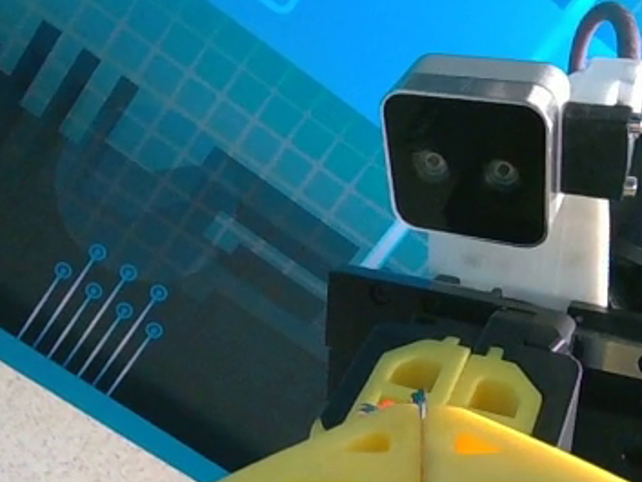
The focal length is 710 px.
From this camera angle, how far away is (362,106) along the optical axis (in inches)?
26.07

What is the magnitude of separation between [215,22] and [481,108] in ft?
1.771

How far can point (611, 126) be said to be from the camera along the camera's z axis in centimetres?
15.4

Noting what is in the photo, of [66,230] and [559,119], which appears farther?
[66,230]

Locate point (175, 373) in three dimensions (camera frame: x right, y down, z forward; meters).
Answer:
(-0.152, 0.140, 0.793)

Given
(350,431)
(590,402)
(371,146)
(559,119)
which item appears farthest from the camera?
(371,146)

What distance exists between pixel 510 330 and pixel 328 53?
517 millimetres

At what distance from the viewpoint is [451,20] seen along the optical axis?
621 mm

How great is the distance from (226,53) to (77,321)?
32.9cm

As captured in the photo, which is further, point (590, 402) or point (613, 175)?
point (590, 402)

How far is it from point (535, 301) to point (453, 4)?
1.575ft

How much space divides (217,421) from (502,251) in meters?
0.659

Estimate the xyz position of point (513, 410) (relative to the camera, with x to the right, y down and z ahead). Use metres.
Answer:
(0.043, 0.037, 0.156)

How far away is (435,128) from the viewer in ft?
0.553

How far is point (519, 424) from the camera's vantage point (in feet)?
0.490

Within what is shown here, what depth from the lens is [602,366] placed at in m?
0.184

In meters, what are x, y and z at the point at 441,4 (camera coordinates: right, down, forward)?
(0.108, -0.213, 0.618)

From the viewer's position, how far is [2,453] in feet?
2.199

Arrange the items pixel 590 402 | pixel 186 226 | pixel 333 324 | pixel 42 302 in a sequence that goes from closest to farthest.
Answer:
1. pixel 590 402
2. pixel 333 324
3. pixel 186 226
4. pixel 42 302

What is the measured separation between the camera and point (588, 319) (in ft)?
0.611

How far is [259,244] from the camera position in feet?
2.388

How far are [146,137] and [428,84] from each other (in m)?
0.573

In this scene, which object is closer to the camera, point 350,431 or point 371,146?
point 350,431
